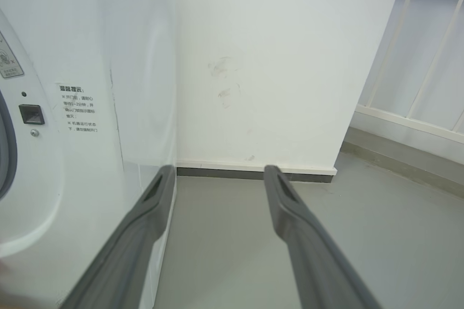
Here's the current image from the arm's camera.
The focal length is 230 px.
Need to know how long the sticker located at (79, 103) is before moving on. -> My estimate is 4.9 centimetres.
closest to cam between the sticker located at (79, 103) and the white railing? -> Going with the sticker.
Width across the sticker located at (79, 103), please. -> It measures about 3.5 centimetres.
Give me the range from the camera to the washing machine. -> Close to 20.7 centimetres.
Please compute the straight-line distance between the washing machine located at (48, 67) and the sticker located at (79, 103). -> Somewhere around 3.9 centimetres.
